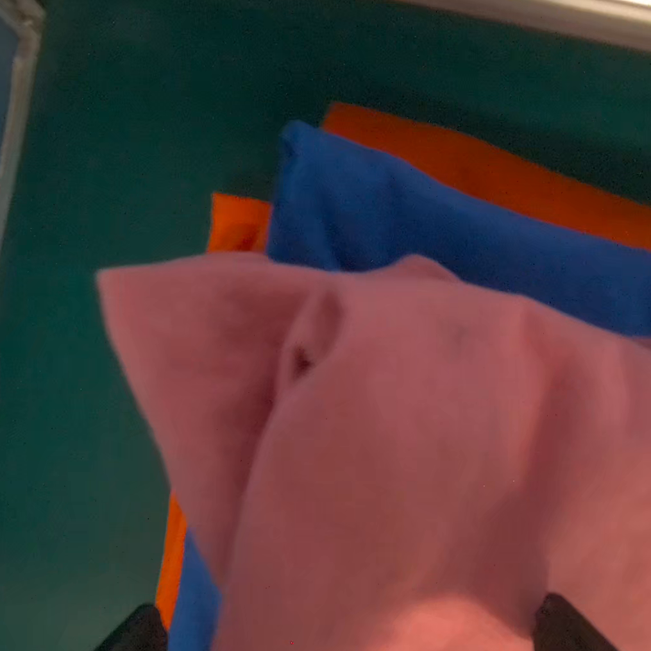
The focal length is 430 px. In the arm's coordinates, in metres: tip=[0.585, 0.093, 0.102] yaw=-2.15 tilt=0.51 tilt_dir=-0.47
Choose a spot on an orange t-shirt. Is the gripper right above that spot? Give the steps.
Orange t-shirt: pixel (539, 174)
Going straight down, the gripper lands at: (358, 490)
Offset right in the picture ≈ 0.071 m
Offset up in the picture ≈ 0.116 m
Picture right, in the arm's axes = (cos(yaw), sin(yaw)) = (cos(-2.15), sin(-2.15)) = (-0.547, -0.837)
Picture up, in the arm's axes = (-sin(yaw), cos(yaw)) = (0.837, -0.547)
Move = offset right * picture right + offset up * picture up = 0.071 * (-0.547, -0.837) + 0.116 * (0.837, -0.547) = (0.058, -0.123) m
New position = tip + move = (0.585, 0.093) + (0.058, -0.123) = (0.643, -0.030) m
Length of the move = sqrt(0.058^2 + (-0.123)^2) = 0.136 m
Lined up (within 0.02 m)? 0.136 >= 0.02, so no
